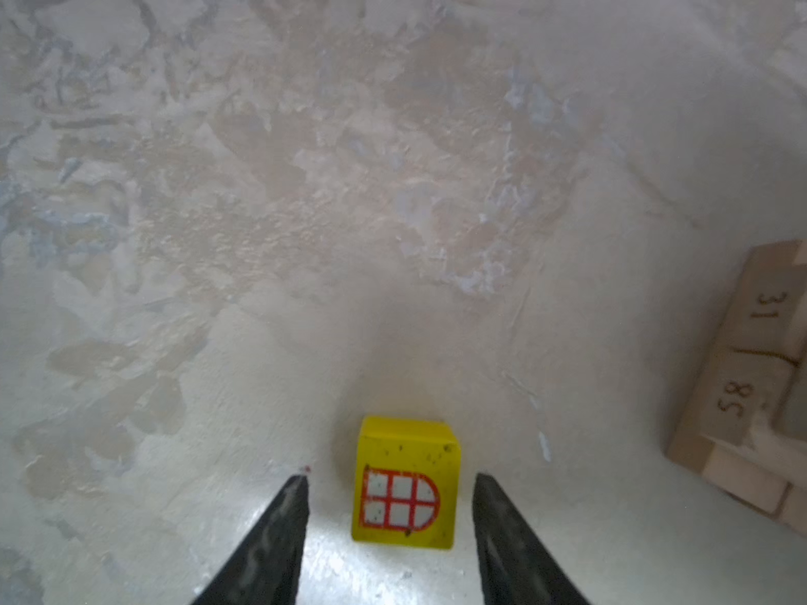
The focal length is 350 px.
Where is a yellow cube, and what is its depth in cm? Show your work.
Pixel: (409, 454)
Opposite edges: (355, 478), (457, 487)
Apparent size = sqrt((457 - 355)**2 + (487 - 478)**2) = 102 px
True size ~ 2.9 cm
Distance = focal length * true size / apparent size = 350 * 2.9 / 102 = 10.0 cm
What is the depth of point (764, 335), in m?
0.096
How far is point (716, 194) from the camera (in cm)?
12.1
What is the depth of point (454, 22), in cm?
12.2
